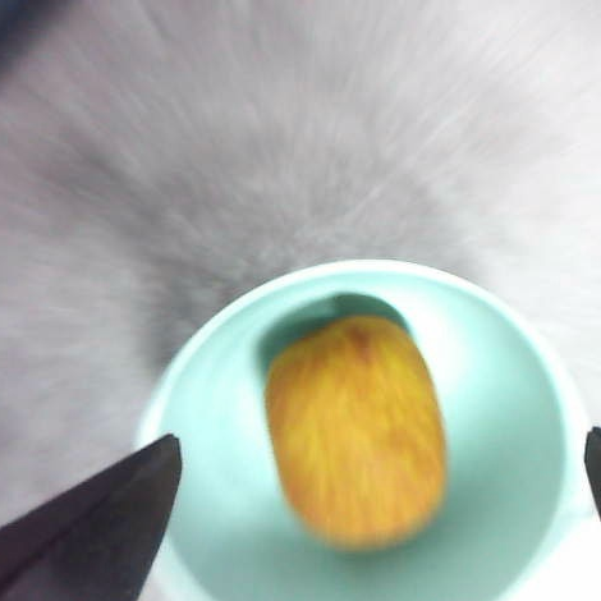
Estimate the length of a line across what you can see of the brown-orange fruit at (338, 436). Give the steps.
Actual size ≈ 5.1 cm
Opposite edges: (274, 451), (440, 415)
Apparent size = √((440 - 274)² + (451 - 415)²) = 170 px
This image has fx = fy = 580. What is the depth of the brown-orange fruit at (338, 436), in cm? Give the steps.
Distance = focal length · actual size / apparent size = 580 · 5.1 / 170 = 17.4 cm
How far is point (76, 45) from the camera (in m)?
0.179
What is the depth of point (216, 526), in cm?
18.0
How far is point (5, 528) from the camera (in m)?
0.085
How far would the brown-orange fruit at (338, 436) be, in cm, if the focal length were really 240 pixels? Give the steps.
Distance = focal length · actual size / apparent size = 240 · 5.1 / 170 = 7.2 cm
